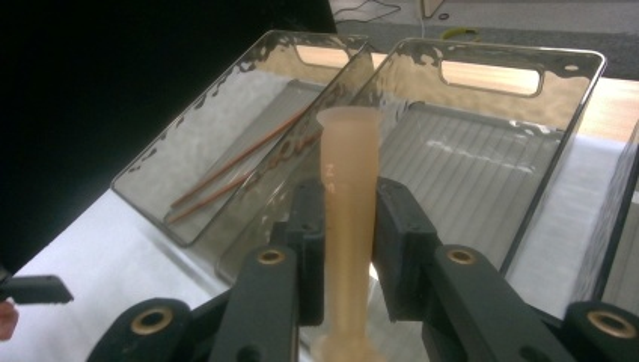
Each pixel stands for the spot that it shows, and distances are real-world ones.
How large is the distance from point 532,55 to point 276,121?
0.277 m

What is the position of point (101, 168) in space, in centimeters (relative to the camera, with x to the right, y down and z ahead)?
(-51.2, -3.4, 76.8)

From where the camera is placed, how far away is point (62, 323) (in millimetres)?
337

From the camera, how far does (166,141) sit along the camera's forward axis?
35.7 centimetres

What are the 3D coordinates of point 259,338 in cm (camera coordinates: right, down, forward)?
(-0.9, 2.4, 4.9)

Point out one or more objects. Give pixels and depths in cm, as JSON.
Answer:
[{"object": "tan plastic utensil handle", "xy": [347, 172], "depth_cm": 8.2}]

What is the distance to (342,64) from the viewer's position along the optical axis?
1.235 ft

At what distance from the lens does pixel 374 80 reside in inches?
11.37

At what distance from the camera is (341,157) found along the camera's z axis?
82 mm

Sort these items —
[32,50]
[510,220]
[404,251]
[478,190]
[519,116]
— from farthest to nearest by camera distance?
[32,50] > [519,116] > [478,190] > [510,220] > [404,251]

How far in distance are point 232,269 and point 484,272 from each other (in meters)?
0.192

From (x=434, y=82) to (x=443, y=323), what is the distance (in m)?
0.296

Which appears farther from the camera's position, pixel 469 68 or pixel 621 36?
pixel 621 36

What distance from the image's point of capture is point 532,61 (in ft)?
0.807

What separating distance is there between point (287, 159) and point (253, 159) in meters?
0.117

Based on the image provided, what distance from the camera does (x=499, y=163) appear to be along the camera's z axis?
0.915 feet

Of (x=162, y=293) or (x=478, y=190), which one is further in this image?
(x=162, y=293)

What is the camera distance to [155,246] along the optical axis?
358mm
